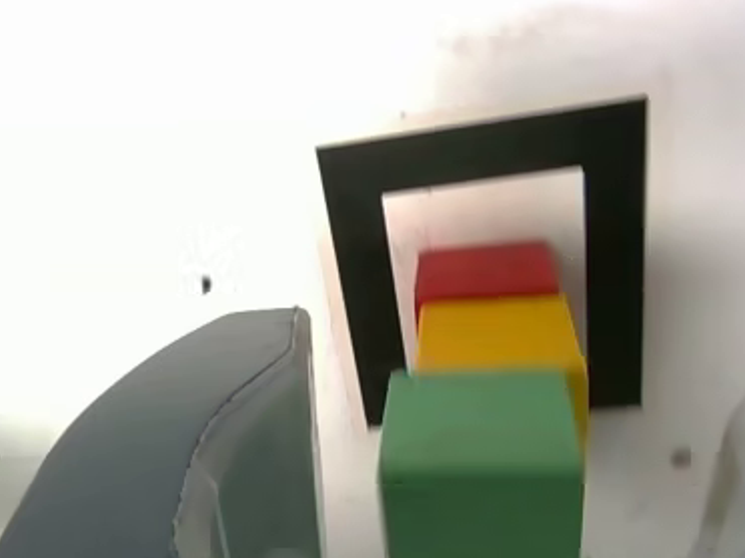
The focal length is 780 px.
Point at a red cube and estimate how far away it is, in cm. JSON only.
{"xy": [517, 269], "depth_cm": 23.1}
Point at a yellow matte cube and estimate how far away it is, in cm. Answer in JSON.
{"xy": [473, 333], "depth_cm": 20.5}
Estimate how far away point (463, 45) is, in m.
0.223
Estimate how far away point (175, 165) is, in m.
0.255
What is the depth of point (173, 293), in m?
0.280
